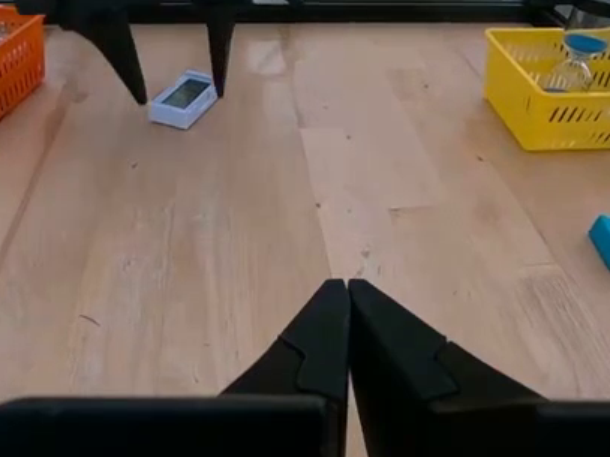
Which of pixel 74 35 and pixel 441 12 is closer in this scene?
pixel 74 35

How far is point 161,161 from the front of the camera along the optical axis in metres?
0.349

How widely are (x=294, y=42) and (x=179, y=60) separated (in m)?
0.121

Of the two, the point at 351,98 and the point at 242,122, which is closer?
the point at 242,122

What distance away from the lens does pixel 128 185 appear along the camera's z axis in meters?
0.329

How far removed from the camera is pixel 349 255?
0.294 m

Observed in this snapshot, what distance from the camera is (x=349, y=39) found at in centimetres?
51.2

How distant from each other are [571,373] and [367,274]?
115 mm

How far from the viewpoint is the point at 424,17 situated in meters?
0.551

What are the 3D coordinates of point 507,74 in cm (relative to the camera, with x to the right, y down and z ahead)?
(15.8, -12.1, 37.8)

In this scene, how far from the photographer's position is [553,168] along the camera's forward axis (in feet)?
1.199

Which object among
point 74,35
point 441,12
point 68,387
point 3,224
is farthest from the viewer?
point 441,12

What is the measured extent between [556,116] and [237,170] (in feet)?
0.770

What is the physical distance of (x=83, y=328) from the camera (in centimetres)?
24.9

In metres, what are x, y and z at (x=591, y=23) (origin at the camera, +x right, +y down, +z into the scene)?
(0.217, -0.156, 0.363)

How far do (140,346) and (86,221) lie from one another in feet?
0.337

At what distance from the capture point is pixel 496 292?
0.918 ft

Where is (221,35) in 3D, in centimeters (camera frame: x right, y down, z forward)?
(-6.0, -13.8, 34.1)

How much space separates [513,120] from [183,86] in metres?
0.270

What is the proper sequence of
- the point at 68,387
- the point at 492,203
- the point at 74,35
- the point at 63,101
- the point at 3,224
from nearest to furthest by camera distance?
the point at 68,387, the point at 3,224, the point at 492,203, the point at 63,101, the point at 74,35

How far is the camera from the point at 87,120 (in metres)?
0.379

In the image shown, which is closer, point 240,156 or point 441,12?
point 240,156

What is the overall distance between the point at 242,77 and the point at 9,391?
1.038ft
